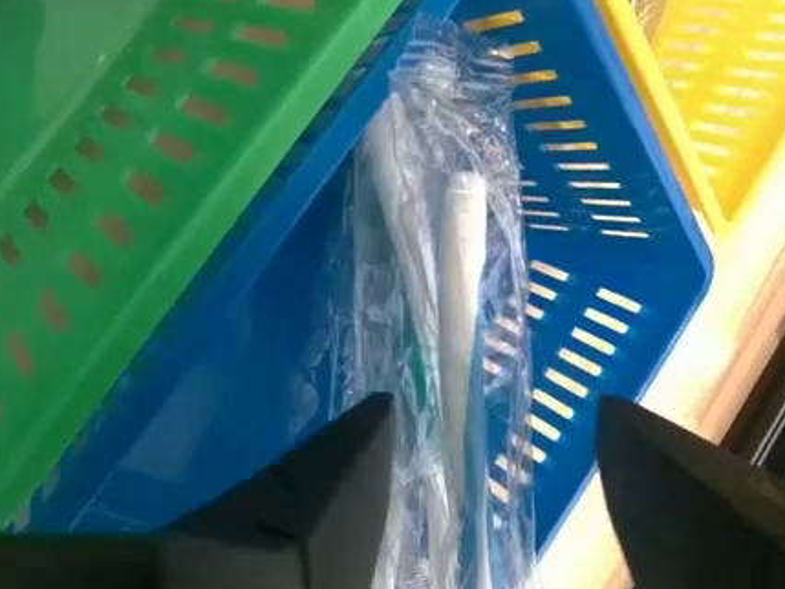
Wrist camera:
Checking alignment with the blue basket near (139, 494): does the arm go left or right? left
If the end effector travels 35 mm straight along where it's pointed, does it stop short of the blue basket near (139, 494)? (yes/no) No.
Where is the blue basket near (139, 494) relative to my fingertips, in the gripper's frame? 82 mm to the left, 29 mm down and 15 mm forward.
